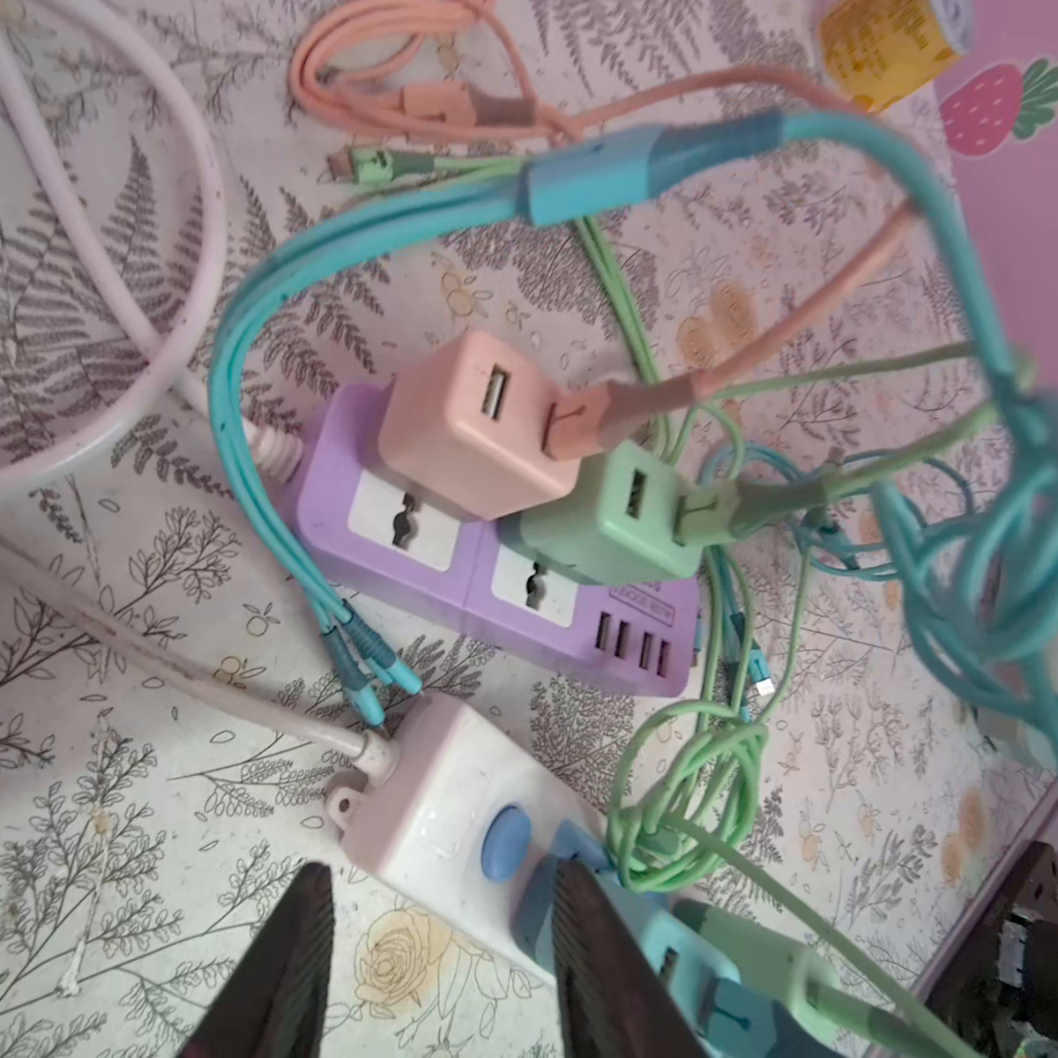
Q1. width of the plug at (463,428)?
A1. about 4.7 cm

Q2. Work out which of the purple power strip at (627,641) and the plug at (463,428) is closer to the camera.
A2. the plug

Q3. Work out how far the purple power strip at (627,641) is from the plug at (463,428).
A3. about 11.7 cm

